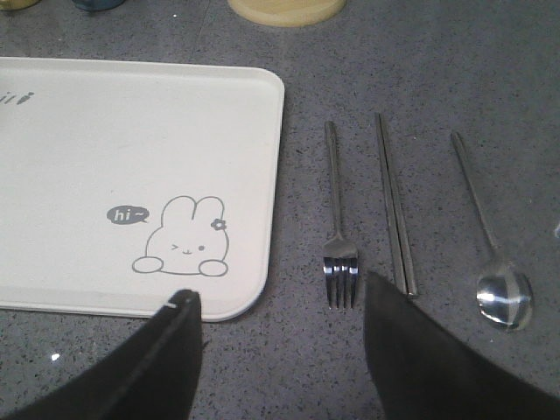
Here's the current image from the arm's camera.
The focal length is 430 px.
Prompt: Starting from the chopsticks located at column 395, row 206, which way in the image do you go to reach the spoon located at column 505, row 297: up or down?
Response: down

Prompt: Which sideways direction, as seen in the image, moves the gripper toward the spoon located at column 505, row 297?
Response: right

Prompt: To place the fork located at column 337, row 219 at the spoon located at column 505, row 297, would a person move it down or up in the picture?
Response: down

